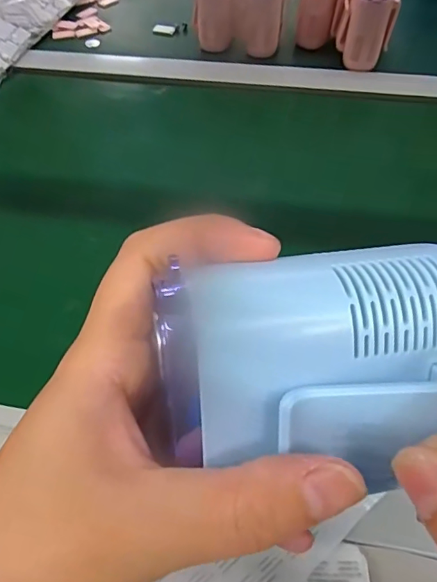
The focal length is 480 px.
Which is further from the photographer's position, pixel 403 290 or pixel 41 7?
pixel 41 7

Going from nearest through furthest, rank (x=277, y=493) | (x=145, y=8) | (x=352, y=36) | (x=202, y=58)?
(x=277, y=493)
(x=352, y=36)
(x=202, y=58)
(x=145, y=8)

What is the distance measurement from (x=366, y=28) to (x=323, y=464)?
1.807 ft

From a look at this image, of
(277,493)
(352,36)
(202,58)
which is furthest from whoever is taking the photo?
(202,58)

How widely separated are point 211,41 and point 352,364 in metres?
0.578

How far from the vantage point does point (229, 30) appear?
0.579m

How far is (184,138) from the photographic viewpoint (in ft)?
2.023

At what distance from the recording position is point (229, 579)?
0.245 m

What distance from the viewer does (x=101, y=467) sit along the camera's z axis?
110 mm

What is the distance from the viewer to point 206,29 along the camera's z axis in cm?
58.2

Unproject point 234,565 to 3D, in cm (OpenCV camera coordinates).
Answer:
(0.8, 14.2, 24.9)

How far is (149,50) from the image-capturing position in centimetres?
62.1

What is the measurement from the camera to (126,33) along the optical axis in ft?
2.099

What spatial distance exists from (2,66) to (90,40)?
122 millimetres

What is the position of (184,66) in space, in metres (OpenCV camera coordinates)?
(-0.043, -0.281, 0.606)

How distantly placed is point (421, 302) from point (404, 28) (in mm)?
791

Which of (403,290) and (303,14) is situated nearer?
(403,290)

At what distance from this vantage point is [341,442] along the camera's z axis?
108mm

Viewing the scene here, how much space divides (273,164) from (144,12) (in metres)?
0.286

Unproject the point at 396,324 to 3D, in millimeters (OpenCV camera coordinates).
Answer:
(40, 7, 110)

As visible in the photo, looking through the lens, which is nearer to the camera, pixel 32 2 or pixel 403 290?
pixel 403 290

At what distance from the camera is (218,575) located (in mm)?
243
